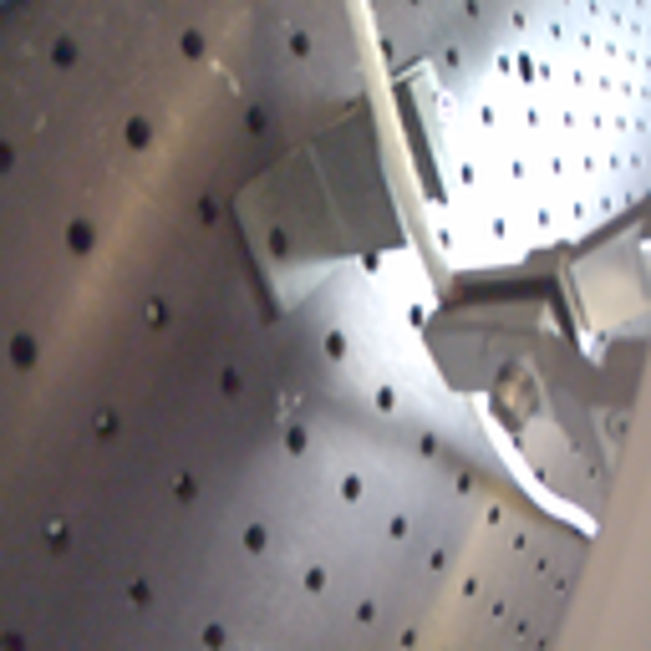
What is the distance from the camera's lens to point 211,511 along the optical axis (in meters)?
0.138

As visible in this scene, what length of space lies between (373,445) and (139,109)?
4.07 inches

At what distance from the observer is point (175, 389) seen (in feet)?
0.433

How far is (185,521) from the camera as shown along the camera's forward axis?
0.438 ft

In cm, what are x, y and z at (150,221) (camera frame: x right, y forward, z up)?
(-4.5, 12.7, 2.0)

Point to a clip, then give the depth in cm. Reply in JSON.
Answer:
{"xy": [317, 190], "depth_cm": 15.2}

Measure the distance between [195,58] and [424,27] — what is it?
8.7 cm

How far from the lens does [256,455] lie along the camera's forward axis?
5.74 inches

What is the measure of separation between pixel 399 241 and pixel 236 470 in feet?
0.209

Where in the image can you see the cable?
(409,155)

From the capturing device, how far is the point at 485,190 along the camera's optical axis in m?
0.201

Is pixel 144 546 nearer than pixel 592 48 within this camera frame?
Yes

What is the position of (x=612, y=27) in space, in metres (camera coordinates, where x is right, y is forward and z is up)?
(0.172, 0.277, 0.139)

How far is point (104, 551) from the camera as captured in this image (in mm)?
121

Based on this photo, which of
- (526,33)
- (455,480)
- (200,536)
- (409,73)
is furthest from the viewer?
(526,33)

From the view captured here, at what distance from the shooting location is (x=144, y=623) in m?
0.127

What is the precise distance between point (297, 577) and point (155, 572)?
0.146ft

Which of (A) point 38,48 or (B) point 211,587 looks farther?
(B) point 211,587

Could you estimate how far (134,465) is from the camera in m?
0.126
